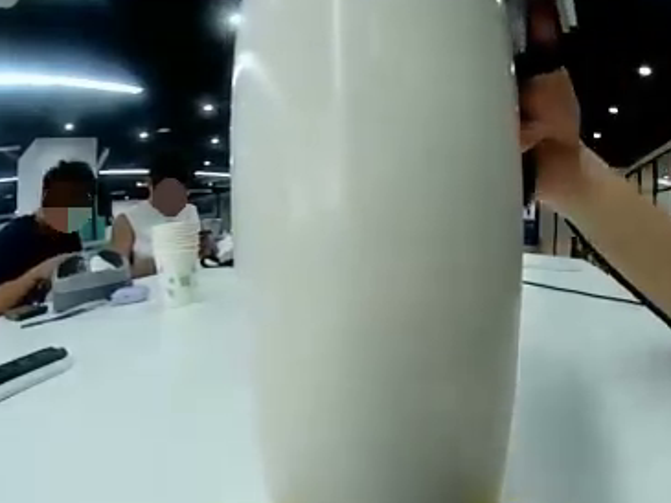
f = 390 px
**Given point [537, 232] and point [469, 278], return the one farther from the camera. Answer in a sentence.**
Between point [469, 278] and point [537, 232], the one that lies farther from the camera is point [537, 232].

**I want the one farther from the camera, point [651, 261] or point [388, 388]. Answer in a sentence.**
Between point [651, 261] and point [388, 388], the object deeper in the scene is point [651, 261].

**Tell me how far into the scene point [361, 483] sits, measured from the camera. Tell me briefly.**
The depth at point [361, 483] is 6.4 centimetres.

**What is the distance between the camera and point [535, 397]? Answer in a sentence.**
From where the picture was taken, point [535, 397] is about 20.5 centimetres away.

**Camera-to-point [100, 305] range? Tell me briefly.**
The depth of point [100, 305] is 69.0 centimetres.

